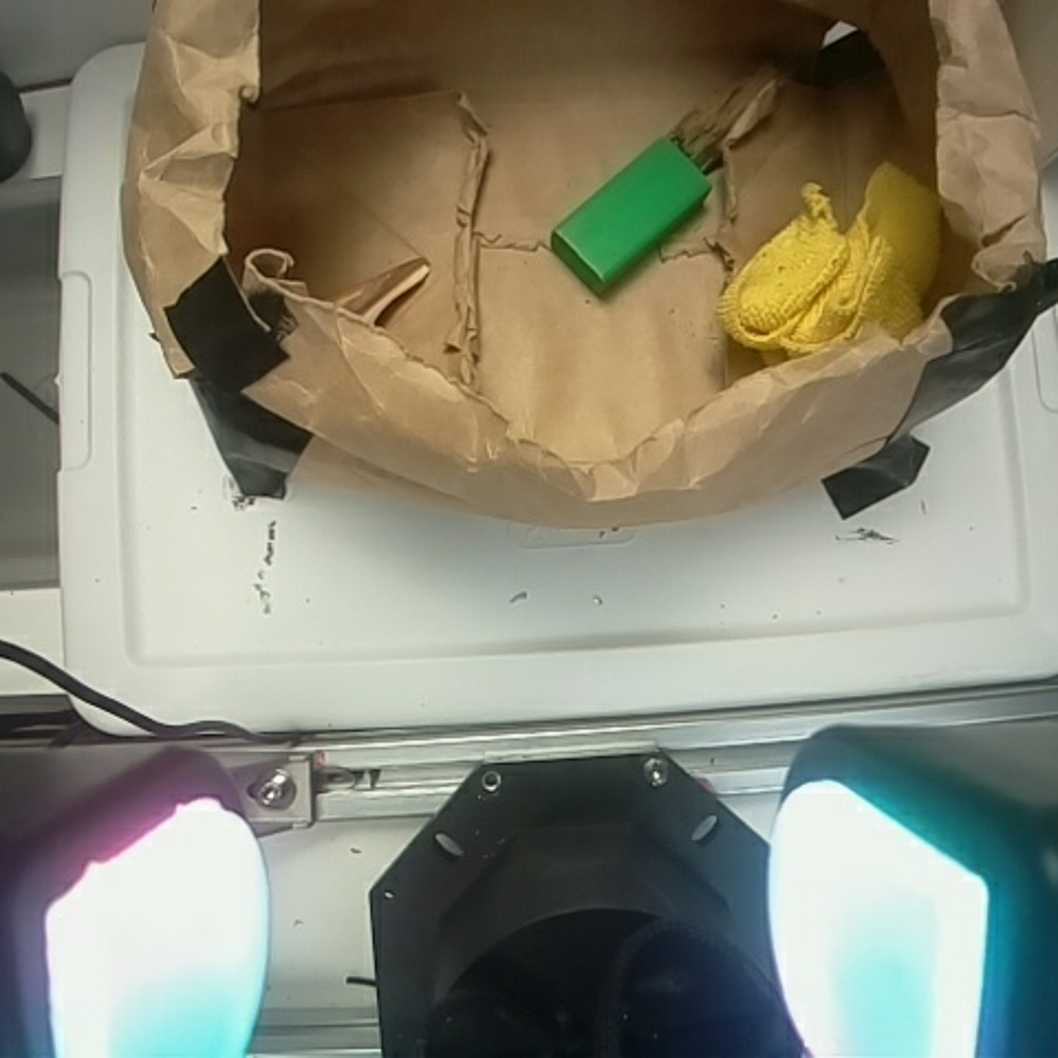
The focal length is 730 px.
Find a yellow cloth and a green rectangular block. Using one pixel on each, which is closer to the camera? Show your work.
Yellow cloth: at (814, 285), depth ≈ 24.7 cm
Green rectangular block: at (646, 199), depth ≈ 27.8 cm
Depths: 24.7 < 27.8
Closer: yellow cloth
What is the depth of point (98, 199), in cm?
29.9
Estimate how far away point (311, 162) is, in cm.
29.5
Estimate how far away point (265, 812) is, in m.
0.270
